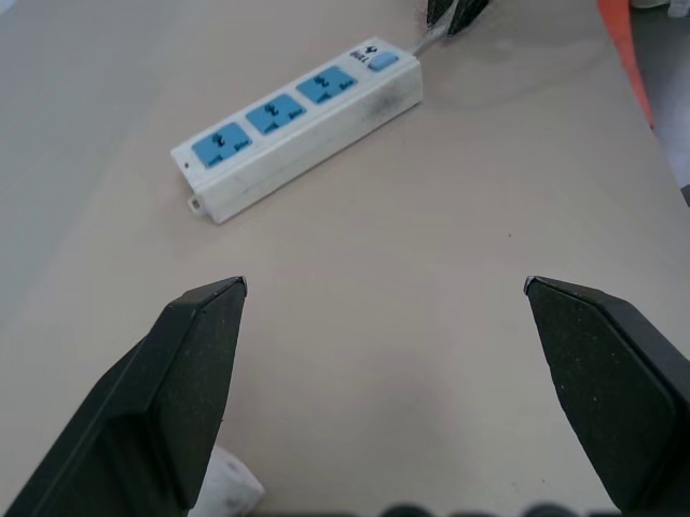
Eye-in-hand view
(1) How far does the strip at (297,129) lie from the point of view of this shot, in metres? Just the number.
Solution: 0.264
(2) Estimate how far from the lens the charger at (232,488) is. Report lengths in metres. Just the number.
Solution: 0.165
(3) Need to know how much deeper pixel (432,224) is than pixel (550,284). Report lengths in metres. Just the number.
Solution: 0.145
